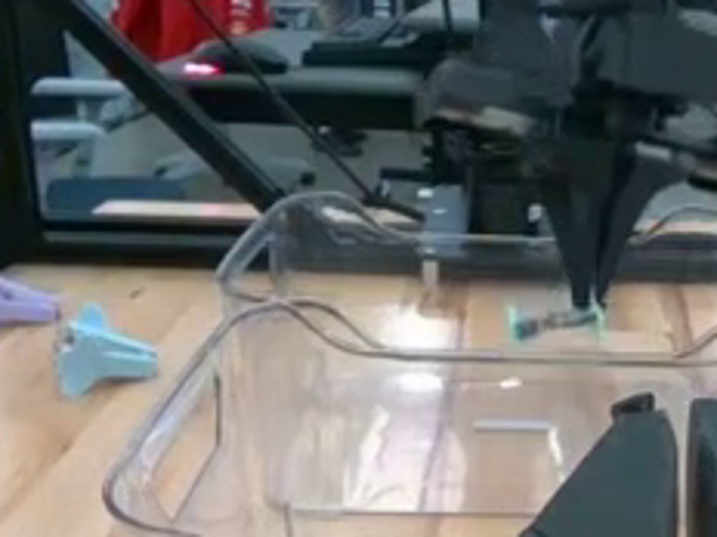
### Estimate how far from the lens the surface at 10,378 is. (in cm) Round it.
Roughly 62 cm from the viewpoint.

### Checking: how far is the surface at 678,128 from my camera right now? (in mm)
The depth is 469 mm.

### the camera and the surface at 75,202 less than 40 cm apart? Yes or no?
No.

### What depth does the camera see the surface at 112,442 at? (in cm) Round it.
The camera is 54 cm from the surface at 112,442.

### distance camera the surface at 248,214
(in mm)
The surface at 248,214 sits about 819 mm away.

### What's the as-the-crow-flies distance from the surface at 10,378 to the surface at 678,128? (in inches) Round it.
Approximately 16 in.

